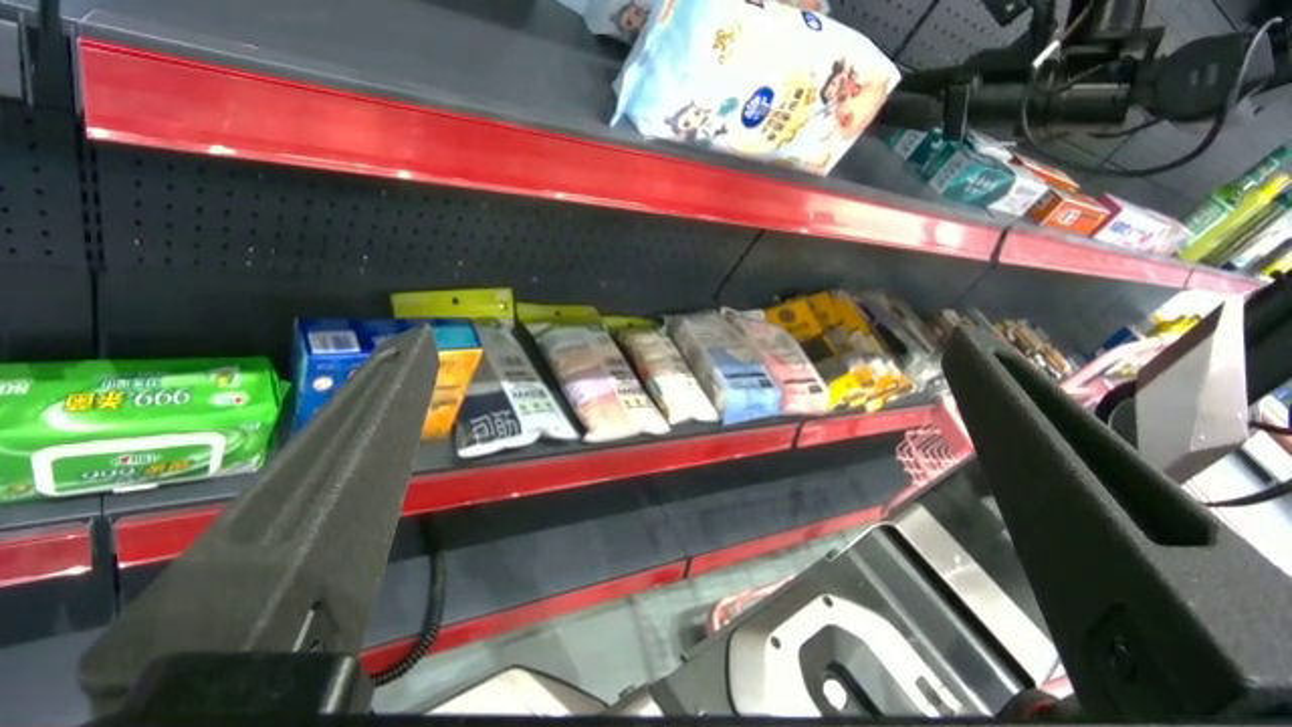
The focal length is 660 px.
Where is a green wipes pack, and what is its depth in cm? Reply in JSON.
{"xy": [114, 425], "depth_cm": 51.4}
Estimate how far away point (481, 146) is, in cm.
38.4
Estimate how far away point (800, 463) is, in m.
1.67
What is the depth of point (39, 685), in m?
0.76
